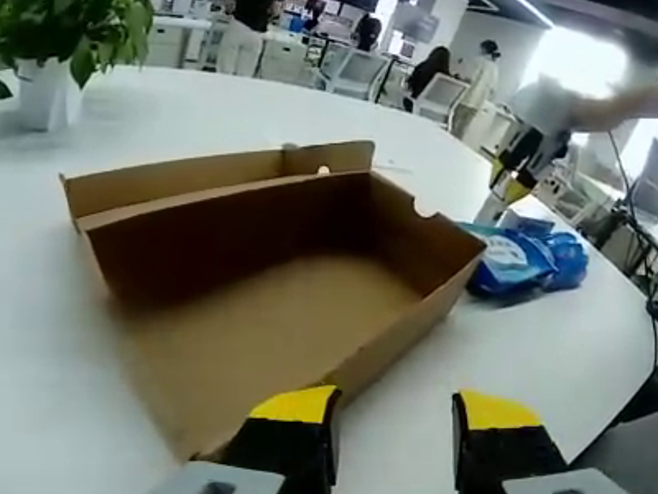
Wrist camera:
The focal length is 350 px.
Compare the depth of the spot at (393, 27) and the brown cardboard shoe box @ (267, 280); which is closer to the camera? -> the brown cardboard shoe box @ (267, 280)
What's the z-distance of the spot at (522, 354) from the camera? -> 0.32 m
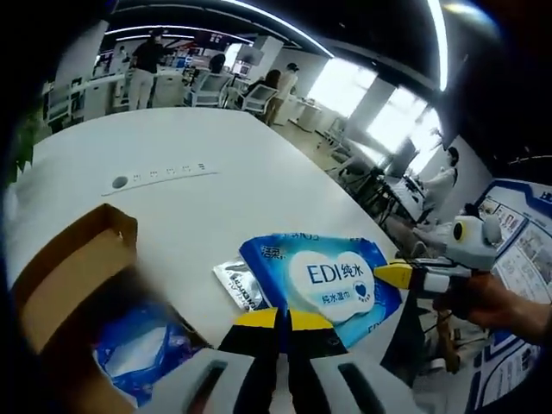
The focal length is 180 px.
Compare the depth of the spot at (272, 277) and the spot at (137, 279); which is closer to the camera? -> the spot at (272, 277)
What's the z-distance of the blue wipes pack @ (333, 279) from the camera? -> 0.14 m
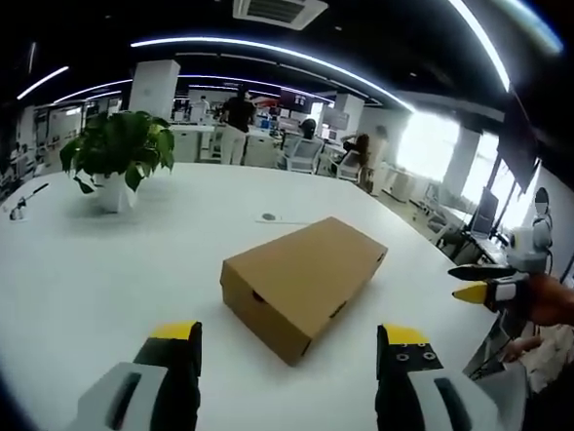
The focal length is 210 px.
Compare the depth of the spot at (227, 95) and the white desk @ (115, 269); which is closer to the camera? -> the white desk @ (115, 269)
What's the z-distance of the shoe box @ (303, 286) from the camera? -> 0.26 m
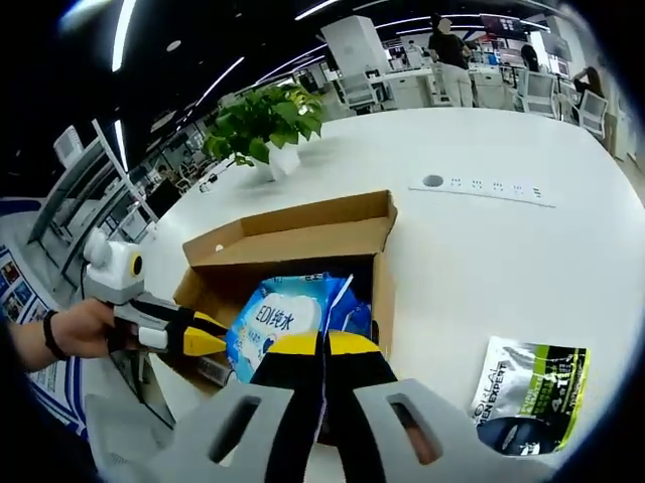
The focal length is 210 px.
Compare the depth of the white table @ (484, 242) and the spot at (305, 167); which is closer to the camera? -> the white table @ (484, 242)
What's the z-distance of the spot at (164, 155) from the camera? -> 4.46 m
